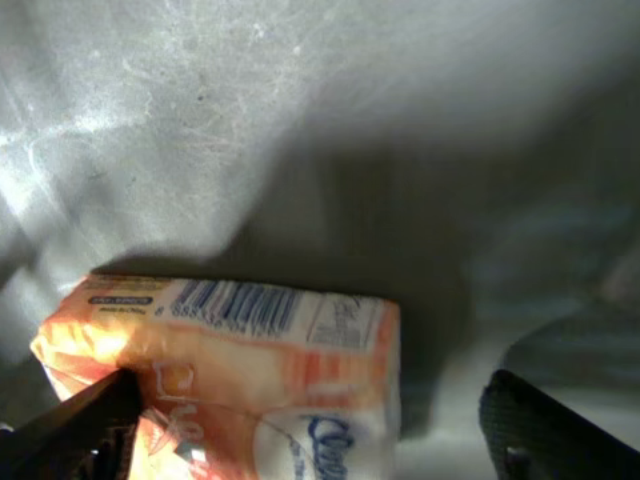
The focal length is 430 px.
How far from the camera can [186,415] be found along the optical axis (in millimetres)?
87

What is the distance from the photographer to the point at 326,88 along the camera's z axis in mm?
71

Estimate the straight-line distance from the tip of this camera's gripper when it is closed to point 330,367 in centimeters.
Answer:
2.3

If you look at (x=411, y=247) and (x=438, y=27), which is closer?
(x=438, y=27)

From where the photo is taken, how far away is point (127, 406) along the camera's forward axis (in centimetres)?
9.1

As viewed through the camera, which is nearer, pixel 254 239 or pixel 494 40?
pixel 494 40

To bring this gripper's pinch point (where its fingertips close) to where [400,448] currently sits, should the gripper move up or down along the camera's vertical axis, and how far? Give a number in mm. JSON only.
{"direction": "down", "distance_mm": 22}

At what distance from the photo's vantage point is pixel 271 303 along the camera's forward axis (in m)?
0.088

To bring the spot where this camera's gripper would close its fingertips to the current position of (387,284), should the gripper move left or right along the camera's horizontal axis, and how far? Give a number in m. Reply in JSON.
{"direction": "right", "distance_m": 0.017}

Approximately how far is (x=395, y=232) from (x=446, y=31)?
0.116 feet

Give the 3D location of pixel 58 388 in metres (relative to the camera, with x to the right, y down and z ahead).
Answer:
(-0.058, 0.033, 0.094)

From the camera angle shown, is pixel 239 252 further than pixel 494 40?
Yes

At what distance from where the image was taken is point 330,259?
8.9 cm

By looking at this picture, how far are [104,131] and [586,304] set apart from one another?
0.099 meters

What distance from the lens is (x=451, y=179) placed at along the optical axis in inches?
2.99

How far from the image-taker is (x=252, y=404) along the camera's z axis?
3.17 inches

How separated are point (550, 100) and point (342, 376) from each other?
0.182 feet

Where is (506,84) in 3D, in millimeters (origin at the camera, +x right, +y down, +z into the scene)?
(28, -24, 67)

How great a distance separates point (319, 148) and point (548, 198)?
0.040 meters

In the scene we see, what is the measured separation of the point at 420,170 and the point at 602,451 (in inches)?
1.97

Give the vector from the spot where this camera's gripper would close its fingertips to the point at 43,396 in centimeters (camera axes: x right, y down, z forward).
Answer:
(-7.4, 1.0, 2.3)

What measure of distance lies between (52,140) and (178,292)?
40 mm

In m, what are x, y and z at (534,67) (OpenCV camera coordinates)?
(0.032, -0.026, 0.065)

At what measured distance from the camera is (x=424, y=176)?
0.077 meters

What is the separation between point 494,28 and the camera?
0.063m
